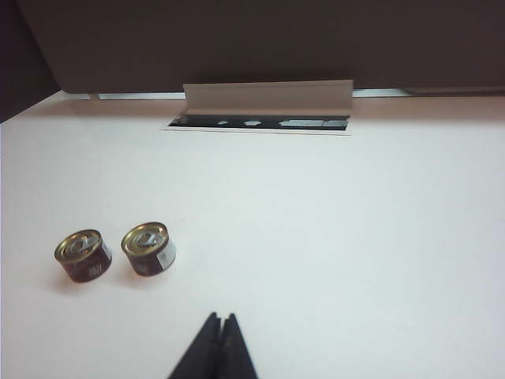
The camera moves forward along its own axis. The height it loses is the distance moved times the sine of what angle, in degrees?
35°.
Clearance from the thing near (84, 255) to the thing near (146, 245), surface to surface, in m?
0.024 meters.
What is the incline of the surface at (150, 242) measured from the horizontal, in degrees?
1°.
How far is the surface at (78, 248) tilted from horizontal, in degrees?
1°.
